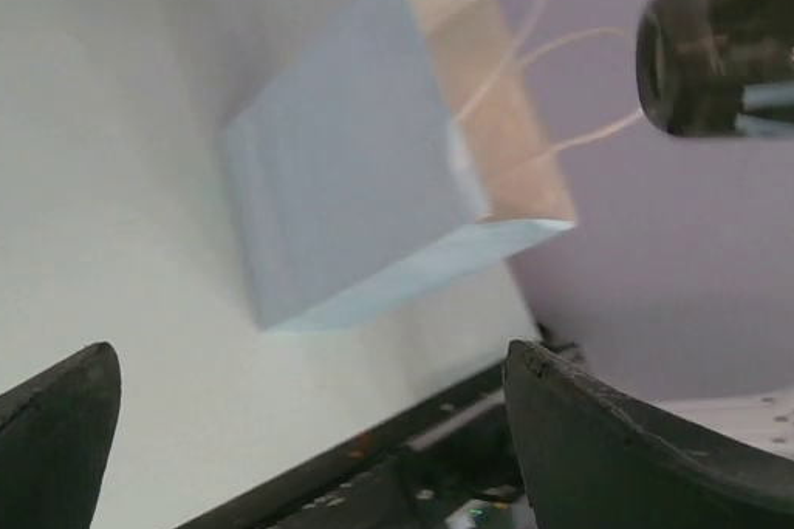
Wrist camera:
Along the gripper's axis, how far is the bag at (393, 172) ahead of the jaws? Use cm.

28.1

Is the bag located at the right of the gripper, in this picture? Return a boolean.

true

